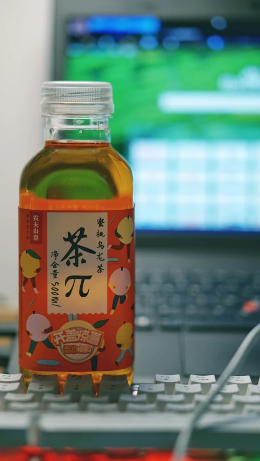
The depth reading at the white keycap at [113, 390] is 18.6 inches.
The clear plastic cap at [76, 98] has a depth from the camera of 19.9 inches.
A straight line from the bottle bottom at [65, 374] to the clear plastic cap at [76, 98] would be 6.2 inches long.
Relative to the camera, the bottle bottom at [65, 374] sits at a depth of 19.7 inches.
